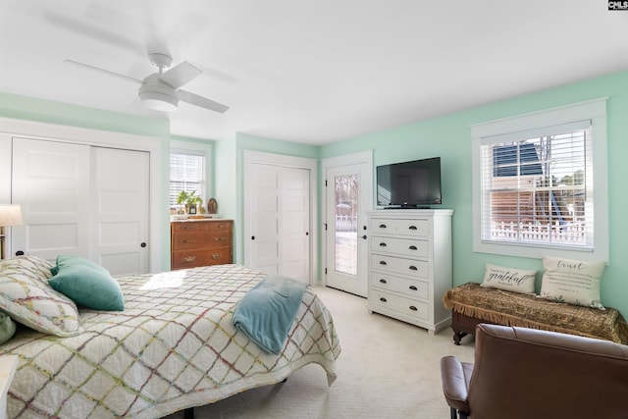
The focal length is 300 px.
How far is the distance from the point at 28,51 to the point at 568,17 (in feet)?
11.6

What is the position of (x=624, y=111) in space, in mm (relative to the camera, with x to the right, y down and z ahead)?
(2562, -809, 2471)

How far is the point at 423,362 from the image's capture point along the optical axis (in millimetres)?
2645

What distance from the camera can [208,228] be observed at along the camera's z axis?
13.8 ft

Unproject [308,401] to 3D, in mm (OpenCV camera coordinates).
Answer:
(-38, 1352, 2105)

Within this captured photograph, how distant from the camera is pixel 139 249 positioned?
362 cm

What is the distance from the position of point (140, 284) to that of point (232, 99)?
1918 millimetres

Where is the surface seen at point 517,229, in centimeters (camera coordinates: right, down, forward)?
(212, 20, 311)

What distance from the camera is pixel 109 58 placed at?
219 cm

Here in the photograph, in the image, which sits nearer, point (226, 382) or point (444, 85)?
point (226, 382)

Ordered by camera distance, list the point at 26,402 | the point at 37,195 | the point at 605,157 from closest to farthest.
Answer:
the point at 26,402
the point at 605,157
the point at 37,195

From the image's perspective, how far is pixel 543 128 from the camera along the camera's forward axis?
290 centimetres

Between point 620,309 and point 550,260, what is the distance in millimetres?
581

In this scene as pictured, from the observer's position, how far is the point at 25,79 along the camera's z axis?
2.58 metres

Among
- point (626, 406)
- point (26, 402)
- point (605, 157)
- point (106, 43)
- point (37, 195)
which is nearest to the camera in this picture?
point (626, 406)

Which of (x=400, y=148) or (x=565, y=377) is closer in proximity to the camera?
(x=565, y=377)

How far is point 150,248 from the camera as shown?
3662mm

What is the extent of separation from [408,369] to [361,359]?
41 cm

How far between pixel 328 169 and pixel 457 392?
4216 millimetres

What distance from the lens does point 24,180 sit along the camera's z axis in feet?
9.65

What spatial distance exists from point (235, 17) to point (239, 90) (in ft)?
3.64

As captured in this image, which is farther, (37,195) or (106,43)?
(37,195)

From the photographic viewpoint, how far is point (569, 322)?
2.32 m
